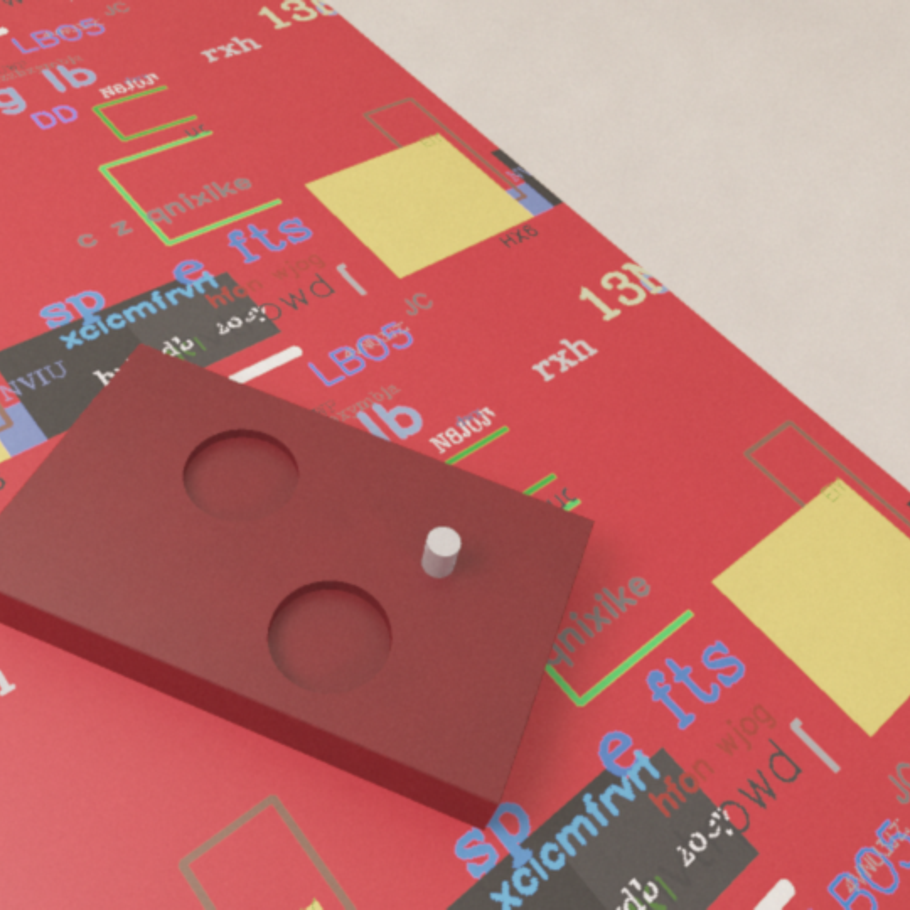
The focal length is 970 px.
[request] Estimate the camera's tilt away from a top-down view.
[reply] ~38°
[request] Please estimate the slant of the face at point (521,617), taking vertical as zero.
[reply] ~90°
